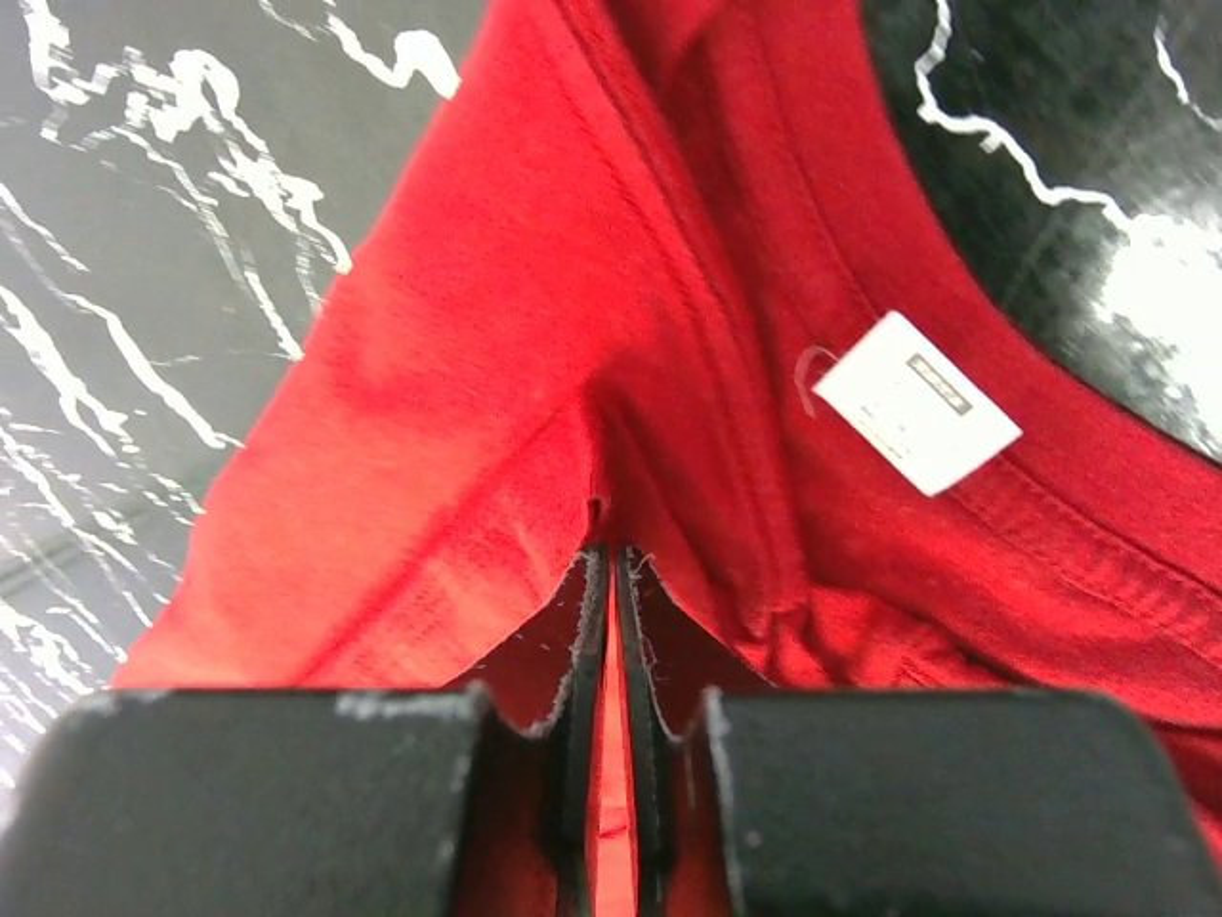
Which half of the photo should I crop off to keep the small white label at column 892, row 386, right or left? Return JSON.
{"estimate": "left"}
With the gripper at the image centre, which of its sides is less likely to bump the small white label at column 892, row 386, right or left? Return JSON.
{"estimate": "left"}
